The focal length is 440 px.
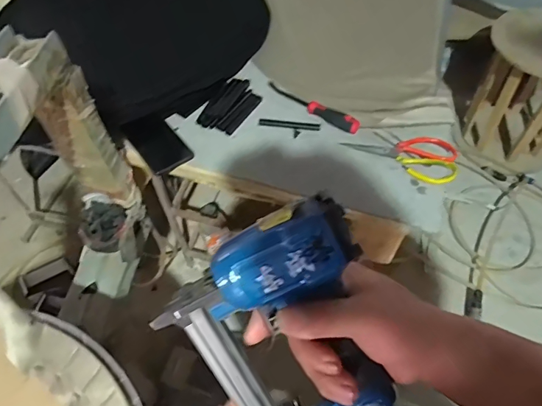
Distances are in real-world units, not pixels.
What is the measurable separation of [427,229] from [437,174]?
0.109 metres

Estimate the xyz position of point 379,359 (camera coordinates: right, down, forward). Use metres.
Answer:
(0.075, 0.108, 0.303)

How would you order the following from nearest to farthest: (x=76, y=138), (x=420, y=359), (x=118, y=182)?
1. (x=420, y=359)
2. (x=76, y=138)
3. (x=118, y=182)

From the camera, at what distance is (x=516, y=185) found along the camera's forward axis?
1276 mm

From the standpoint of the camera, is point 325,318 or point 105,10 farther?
point 105,10

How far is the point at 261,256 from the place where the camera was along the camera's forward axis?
272 millimetres

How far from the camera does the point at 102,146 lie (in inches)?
25.38

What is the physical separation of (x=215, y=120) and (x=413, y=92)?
0.419 meters

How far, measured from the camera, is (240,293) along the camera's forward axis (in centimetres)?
27.8

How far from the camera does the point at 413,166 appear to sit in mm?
741

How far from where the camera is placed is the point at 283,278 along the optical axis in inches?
10.83

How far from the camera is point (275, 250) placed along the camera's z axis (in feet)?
0.890

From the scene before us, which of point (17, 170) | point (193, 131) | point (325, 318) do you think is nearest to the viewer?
point (325, 318)

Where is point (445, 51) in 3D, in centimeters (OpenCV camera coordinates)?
(57.6, -49.9, 142.5)

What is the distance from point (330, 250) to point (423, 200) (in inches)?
19.08

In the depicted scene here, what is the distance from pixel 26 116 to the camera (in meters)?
0.458

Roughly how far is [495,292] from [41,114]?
107.6cm

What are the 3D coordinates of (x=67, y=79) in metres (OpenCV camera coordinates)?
(-0.249, -0.151, 0.535)

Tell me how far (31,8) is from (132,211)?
621mm

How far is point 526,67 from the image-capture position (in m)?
1.086

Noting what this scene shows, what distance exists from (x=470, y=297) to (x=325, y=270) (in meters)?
0.967

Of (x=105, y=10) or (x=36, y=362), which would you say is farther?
(x=105, y=10)

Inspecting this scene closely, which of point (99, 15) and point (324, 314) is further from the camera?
point (99, 15)
